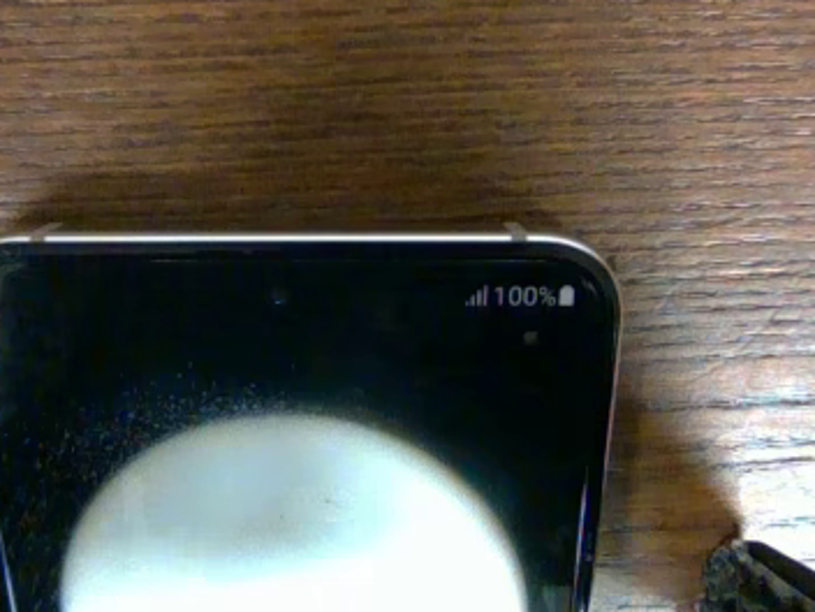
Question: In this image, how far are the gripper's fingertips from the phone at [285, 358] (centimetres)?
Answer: 3.4 cm from the fingertips.

